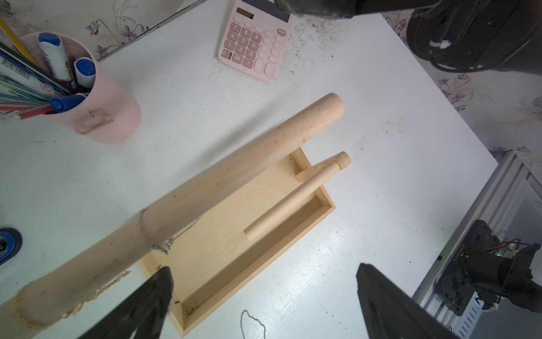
the pink cup lateral side relative to the gripper	left
vertical TCP jog to the pink cup in wrist frame	0.029 m up
the pink calculator forward separation from fingertips along the tool axis	0.372 m
gripper advance to level with the pink cup	0.186 m
wrist-cam gripper alignment to the pink calculator	0.024 m left, then 0.127 m up
distance, fingertips to the thin round wooden crossbar at [51, 294]	0.094 m
